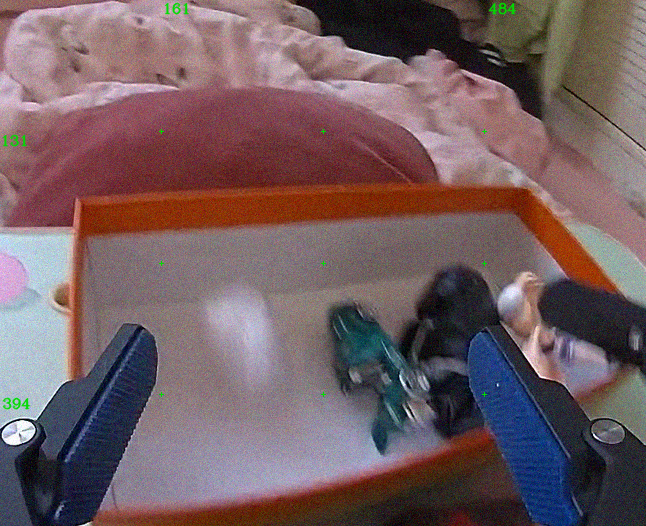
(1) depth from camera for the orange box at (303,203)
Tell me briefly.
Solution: About 21 cm.
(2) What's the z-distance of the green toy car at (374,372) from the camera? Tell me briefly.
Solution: Estimated at 21 cm.
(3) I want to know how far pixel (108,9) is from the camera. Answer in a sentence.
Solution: It's 51 cm away.
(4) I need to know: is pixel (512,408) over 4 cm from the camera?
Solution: yep
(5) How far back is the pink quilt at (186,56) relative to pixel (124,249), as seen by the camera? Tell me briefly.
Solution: Roughly 34 cm farther from the camera.
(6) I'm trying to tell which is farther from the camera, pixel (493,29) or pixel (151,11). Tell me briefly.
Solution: Farther: pixel (493,29)
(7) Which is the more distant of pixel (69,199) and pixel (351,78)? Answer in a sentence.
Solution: Pixel (351,78) is farther.
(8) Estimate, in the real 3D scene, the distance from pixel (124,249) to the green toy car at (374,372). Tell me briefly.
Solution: roughly 12 cm
